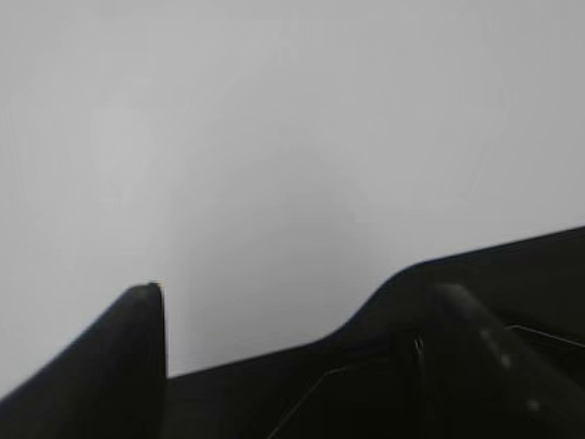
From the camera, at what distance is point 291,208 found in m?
0.33

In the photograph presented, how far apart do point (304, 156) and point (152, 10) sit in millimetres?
107

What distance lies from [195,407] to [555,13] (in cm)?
86.3

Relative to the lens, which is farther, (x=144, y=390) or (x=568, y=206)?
(x=568, y=206)

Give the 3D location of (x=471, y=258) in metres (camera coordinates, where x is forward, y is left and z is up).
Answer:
(0.342, -0.088, -0.019)

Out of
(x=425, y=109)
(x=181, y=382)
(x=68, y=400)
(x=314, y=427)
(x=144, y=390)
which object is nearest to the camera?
(x=68, y=400)

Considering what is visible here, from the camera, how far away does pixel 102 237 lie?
319mm

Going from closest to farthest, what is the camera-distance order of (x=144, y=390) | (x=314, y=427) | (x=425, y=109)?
(x=144, y=390), (x=425, y=109), (x=314, y=427)

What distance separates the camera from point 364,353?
1074 mm

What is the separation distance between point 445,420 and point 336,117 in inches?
9.50

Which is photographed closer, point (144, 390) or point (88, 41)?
point (144, 390)

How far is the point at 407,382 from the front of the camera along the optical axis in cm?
102.2

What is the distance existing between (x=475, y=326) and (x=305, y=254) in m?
0.23

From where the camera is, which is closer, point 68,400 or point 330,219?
point 68,400

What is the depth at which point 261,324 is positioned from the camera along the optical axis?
322 millimetres

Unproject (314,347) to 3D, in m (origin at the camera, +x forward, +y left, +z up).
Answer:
(0.329, -0.010, -0.059)

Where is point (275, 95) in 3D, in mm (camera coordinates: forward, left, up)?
(337, 9, 62)

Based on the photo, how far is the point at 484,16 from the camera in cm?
35.5

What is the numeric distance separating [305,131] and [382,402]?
29.94 inches

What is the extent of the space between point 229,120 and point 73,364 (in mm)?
250

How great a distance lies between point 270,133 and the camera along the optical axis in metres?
0.33

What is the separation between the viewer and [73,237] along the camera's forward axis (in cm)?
31.7

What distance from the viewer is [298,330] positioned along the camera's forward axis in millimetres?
323
